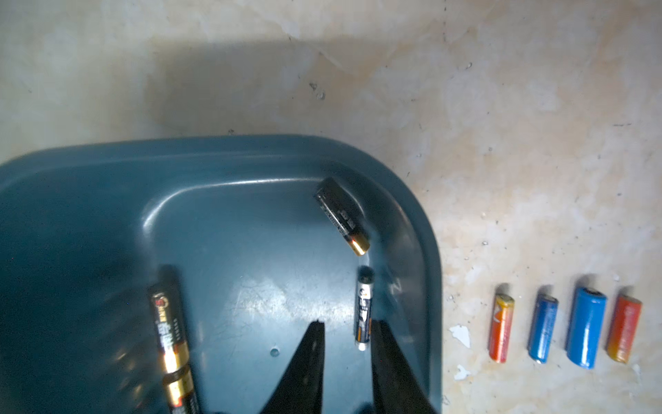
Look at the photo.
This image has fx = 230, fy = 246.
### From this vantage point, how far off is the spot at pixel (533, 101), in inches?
5.4 in.

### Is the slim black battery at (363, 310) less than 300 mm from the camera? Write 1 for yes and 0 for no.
1

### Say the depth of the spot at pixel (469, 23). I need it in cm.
12.9 cm.

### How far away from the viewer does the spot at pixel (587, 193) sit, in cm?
14.9 cm.

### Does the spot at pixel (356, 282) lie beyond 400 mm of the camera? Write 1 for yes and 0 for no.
0

